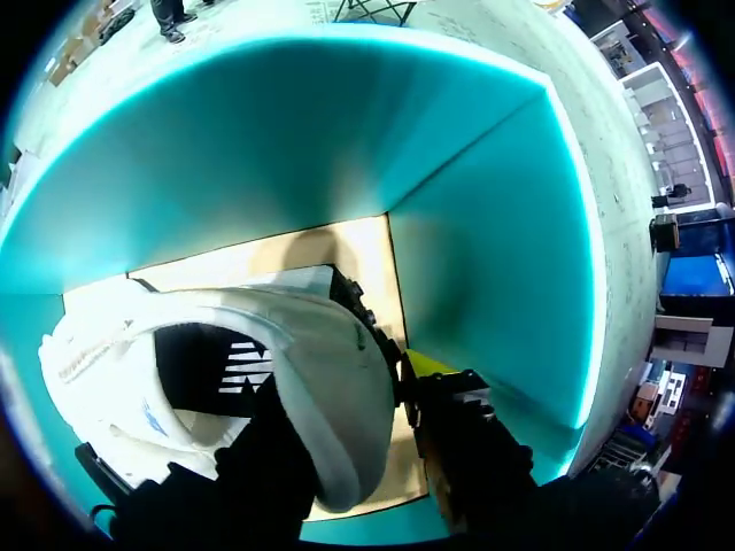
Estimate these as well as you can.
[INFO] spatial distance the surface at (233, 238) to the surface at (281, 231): 1.2 in.
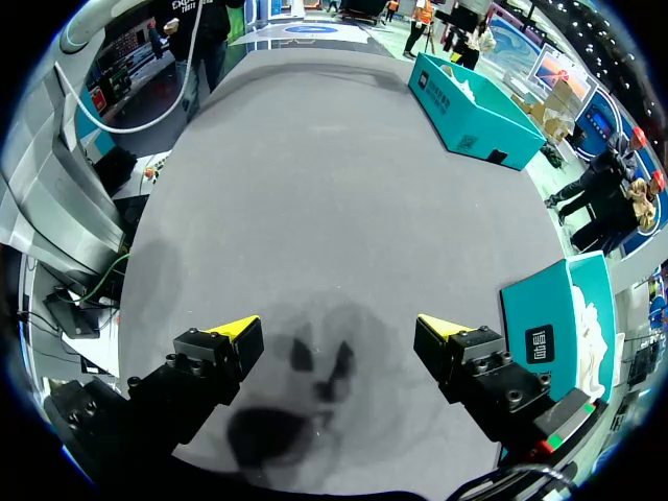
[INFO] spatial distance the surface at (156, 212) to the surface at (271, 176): 8.9 in.
